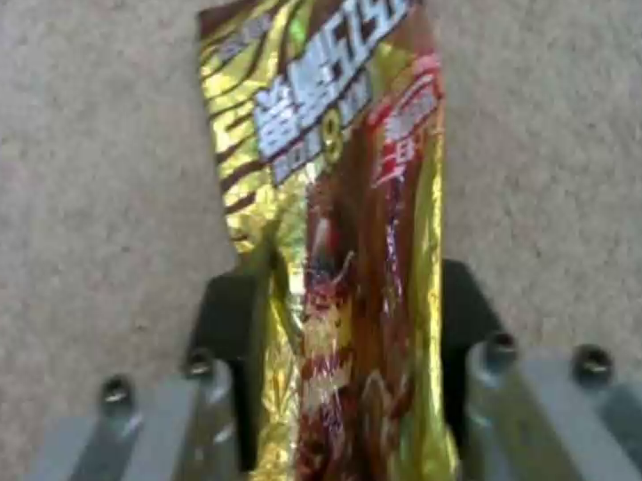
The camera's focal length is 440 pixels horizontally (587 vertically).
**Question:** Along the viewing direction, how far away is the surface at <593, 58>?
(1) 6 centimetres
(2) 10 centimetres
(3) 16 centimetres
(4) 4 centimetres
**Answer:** 3

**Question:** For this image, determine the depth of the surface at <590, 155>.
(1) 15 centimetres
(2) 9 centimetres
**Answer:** 1

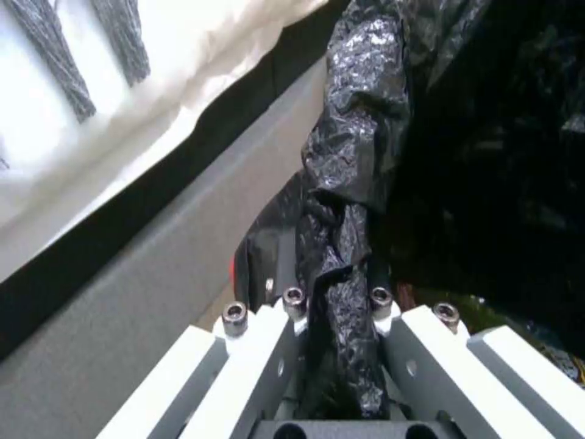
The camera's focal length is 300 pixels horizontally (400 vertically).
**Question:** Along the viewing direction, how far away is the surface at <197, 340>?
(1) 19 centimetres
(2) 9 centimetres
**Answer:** 2

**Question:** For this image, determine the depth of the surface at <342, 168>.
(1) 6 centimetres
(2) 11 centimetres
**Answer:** 2

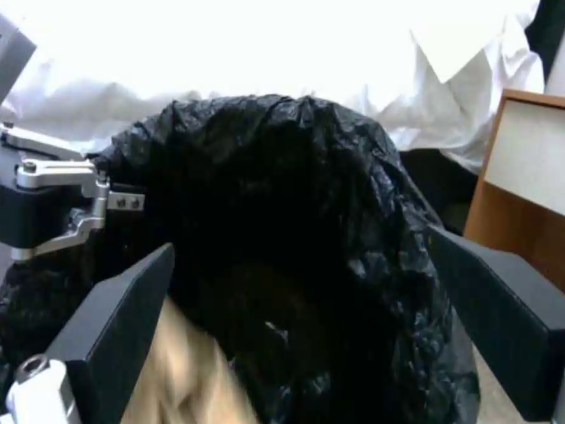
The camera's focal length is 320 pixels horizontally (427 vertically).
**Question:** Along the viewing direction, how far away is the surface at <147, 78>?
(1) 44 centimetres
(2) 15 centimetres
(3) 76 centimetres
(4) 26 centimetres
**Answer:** 1

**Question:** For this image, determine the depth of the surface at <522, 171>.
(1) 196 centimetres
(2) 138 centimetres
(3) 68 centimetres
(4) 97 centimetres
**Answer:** 3

